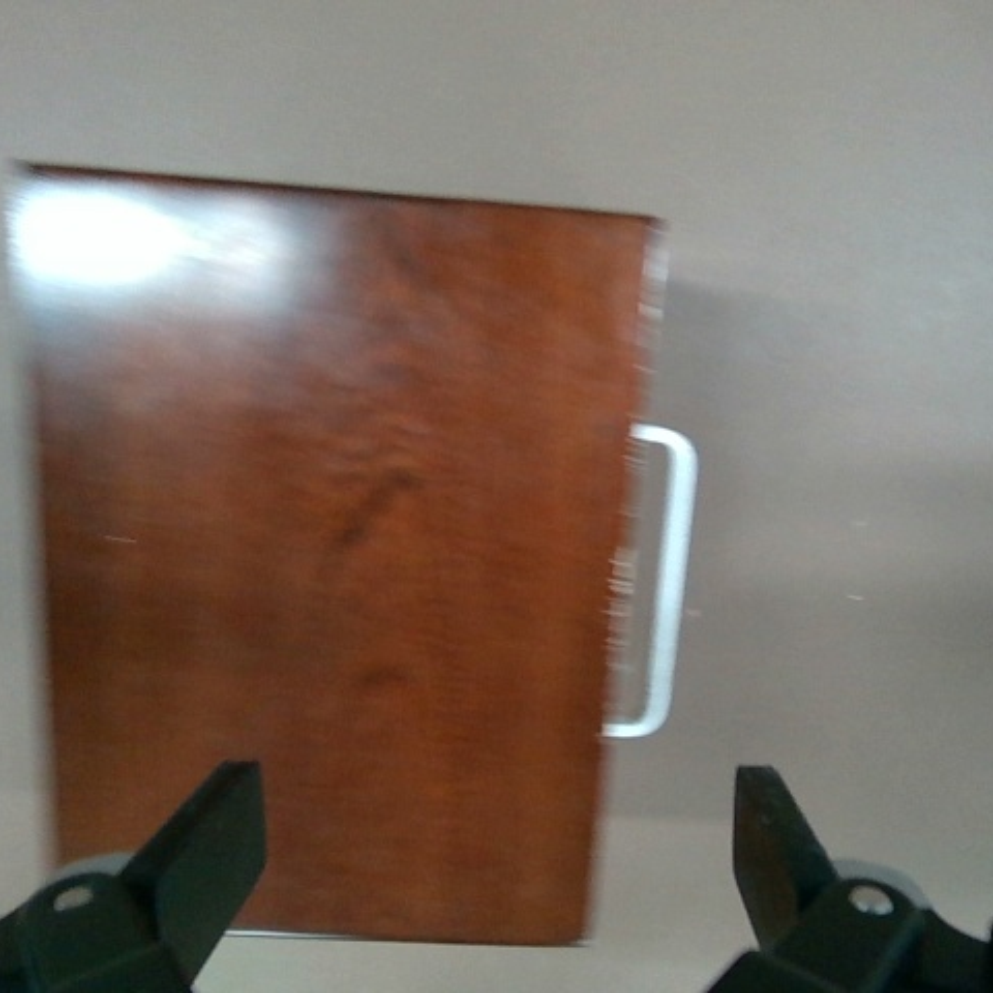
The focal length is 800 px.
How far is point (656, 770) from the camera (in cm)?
60.5
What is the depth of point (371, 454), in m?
0.339
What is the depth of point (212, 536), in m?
0.343
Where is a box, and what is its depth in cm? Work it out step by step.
Position in the image: (325, 538)
Edges: (296, 931), (338, 191)
Size in pixels = sqrt((338 - 296)**2 + (931 - 191)**2) = 741 px
Real size ~ 33.6 cm
Depth = focal length * real size / size in pixels = 800 * 33.6 / 741 = 36.3 cm
